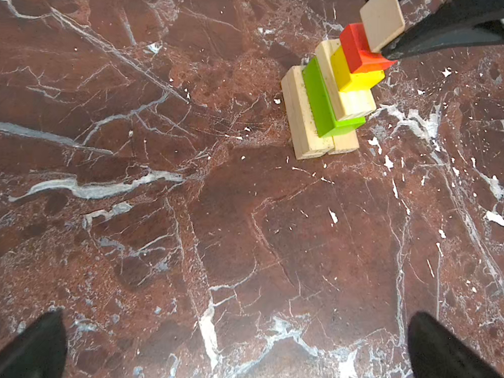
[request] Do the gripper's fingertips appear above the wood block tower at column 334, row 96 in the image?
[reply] No.
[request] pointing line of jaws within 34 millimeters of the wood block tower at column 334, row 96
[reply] No.
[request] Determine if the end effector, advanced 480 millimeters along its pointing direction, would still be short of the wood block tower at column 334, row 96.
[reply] No.
